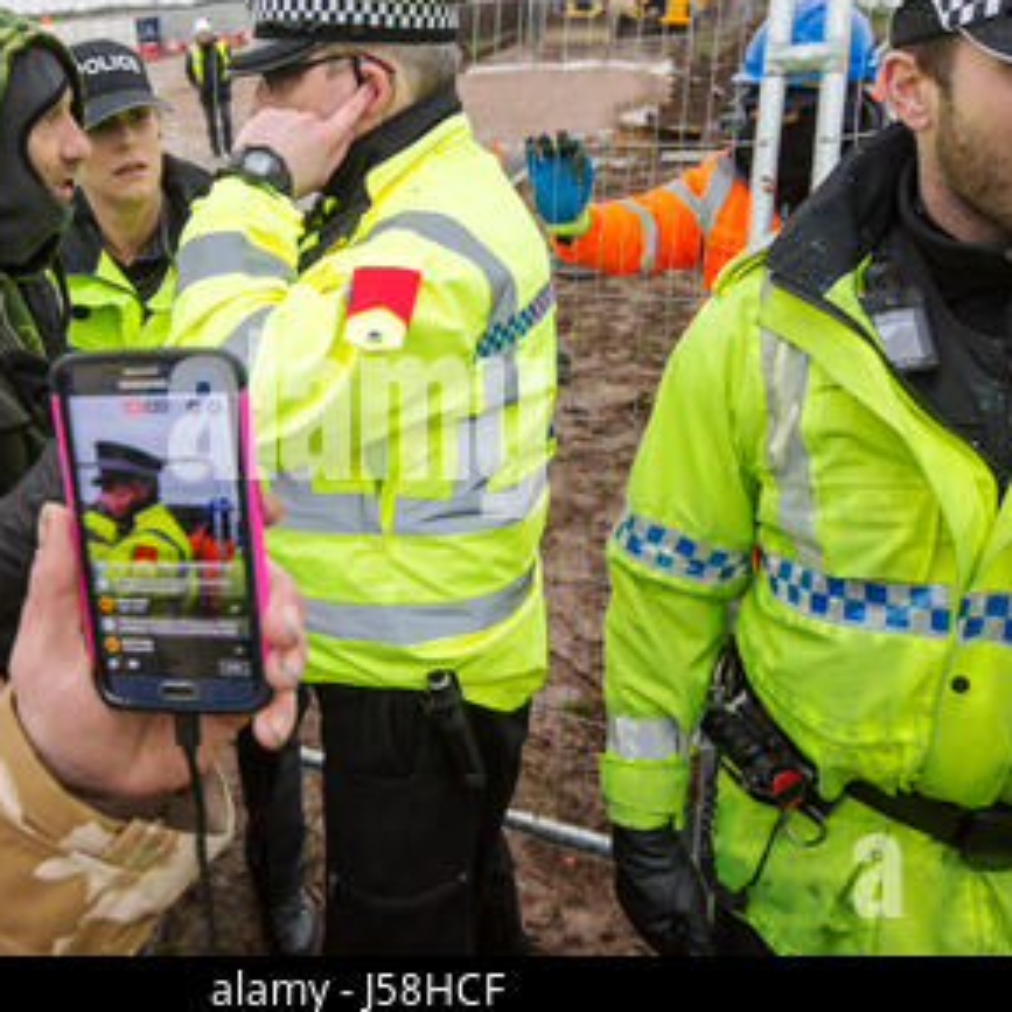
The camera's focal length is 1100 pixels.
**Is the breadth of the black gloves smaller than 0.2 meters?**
yep

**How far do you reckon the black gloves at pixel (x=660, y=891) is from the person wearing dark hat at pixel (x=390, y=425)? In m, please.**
0.62

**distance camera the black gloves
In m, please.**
1.26

